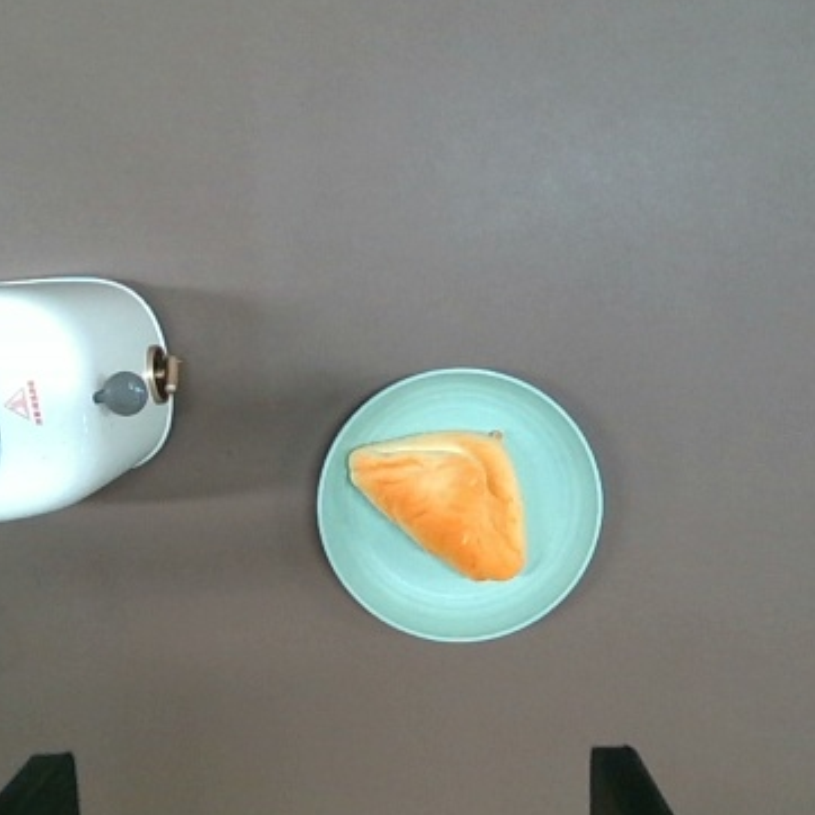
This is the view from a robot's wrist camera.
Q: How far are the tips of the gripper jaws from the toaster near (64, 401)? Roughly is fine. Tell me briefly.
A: About 36 cm from the toaster.
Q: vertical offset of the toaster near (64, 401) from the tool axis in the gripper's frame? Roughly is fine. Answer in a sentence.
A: You'd move 4 cm up.
